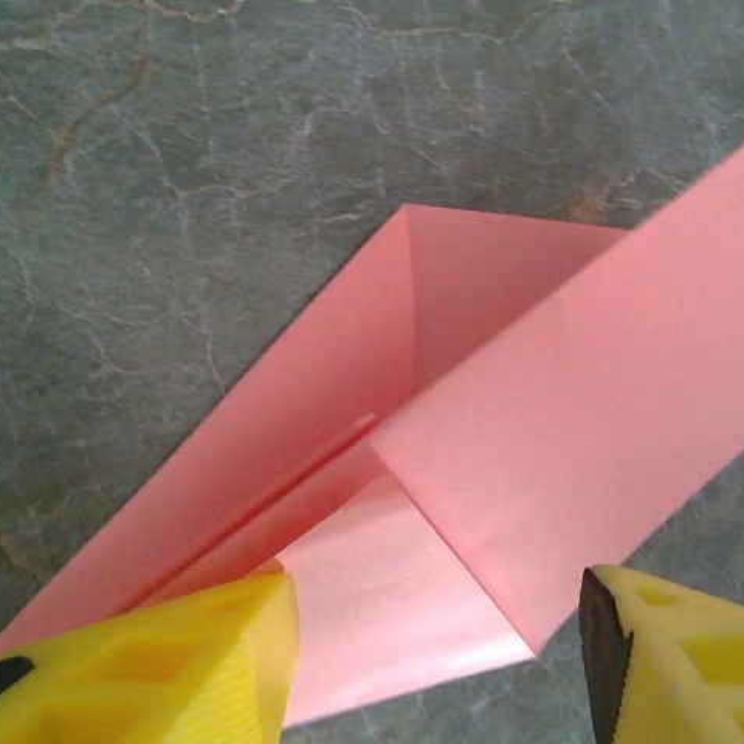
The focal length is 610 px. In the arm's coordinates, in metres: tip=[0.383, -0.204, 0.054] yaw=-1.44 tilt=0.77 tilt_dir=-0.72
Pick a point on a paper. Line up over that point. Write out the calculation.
Paper: pixel (506, 391)
Going straight down, the gripper lands at: (343, 555)
Gap right in the image ≈ 0.015 m
Gap up in the image ≈ 0.031 m
Image right, in the arm's axes = (cos(yaw), sin(yaw)) = (cos(-1.44), sin(-1.44)) = (0.130, -0.991)
Image up, in the arm's axes = (-sin(yaw), cos(yaw)) = (0.991, 0.130)
Move = gap right × image right + gap up × image up = 0.015 × (0.130, -0.991) + 0.031 × (0.991, 0.130) = (0.033, -0.011) m
New position = tip + move = (0.383, -0.204) + (0.033, -0.011) = (0.416, -0.215) m
Distance to move = √(0.033² + (-0.011)²) = 0.035 m
Lined up to begin with (within 0.02 m)? 0.035 ≥ 0.02, so no
